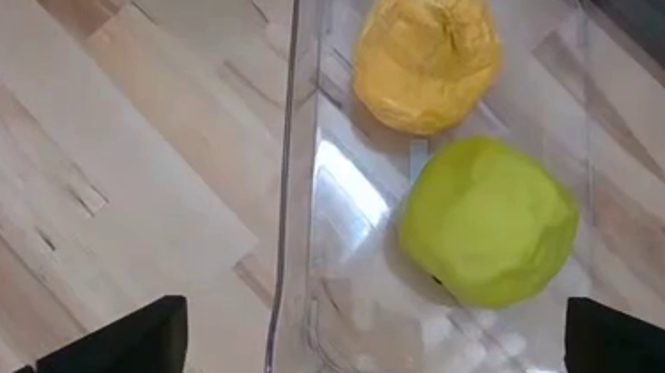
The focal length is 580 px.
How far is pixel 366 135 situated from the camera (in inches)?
12.25

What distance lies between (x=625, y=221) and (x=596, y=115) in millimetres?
60

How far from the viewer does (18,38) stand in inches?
12.50

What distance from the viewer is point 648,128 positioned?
0.316 meters

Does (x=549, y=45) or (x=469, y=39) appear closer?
(x=469, y=39)

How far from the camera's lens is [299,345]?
0.946 feet

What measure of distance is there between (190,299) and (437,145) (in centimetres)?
15.4

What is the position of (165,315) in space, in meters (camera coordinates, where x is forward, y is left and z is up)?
(0.093, 0.028, -0.021)

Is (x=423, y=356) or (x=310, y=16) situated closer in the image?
(x=423, y=356)

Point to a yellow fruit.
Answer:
(425, 52)

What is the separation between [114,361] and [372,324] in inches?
8.93

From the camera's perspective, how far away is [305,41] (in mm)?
321

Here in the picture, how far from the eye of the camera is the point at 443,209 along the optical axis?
9.53 inches

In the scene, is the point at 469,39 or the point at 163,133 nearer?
the point at 469,39

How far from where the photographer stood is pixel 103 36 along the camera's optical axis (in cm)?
31.9

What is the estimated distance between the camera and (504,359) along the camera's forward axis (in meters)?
0.289

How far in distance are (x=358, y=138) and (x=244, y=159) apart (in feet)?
0.202

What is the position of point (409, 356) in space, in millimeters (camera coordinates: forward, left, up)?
(289, -39, -87)

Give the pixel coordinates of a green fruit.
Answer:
(489, 223)
